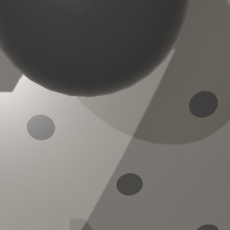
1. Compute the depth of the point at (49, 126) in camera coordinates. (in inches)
7.7
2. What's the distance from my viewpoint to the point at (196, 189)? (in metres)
0.214
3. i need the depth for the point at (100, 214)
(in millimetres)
216
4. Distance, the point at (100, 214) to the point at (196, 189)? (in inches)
1.8
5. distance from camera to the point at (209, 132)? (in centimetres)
20.2
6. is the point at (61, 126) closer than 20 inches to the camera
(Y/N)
Y
